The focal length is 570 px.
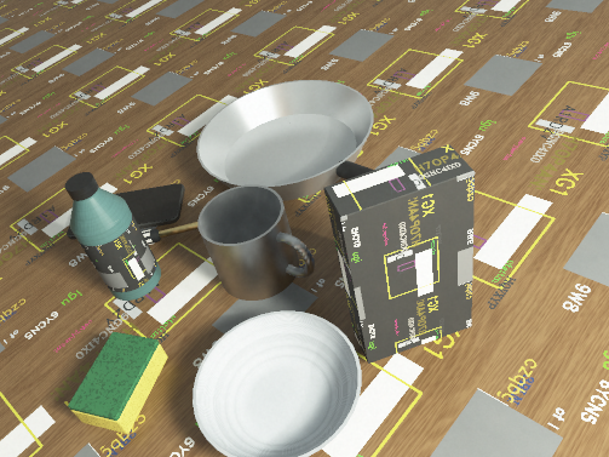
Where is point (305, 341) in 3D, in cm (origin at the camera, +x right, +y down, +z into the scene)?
(0.1, 10.7, 55.1)

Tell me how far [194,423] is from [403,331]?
0.687 feet

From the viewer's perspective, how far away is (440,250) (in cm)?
46.5

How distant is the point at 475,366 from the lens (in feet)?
1.706

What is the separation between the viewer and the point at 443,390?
50.9 centimetres

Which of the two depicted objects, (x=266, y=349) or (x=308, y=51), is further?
(x=308, y=51)

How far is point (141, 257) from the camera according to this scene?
629 mm

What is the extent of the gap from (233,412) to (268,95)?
49.4cm

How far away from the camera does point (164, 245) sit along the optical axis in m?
0.709

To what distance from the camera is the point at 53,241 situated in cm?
75.4

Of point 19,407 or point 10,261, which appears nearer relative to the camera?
point 19,407

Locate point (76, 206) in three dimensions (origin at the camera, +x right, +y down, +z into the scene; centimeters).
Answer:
(-23.3, -2.2, 57.6)

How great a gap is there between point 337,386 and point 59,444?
269 millimetres

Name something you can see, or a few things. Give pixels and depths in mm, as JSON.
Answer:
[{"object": "bottle", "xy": [111, 239], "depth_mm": 590}, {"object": "pan", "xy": [288, 137], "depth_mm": 819}, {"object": "bowl", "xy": [276, 388], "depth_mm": 534}, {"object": "sponge", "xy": [119, 382], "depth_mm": 535}]

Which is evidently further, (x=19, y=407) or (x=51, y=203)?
(x=51, y=203)

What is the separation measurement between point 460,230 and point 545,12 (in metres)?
0.654

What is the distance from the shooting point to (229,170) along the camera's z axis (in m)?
0.789

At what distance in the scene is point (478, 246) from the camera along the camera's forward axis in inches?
24.31
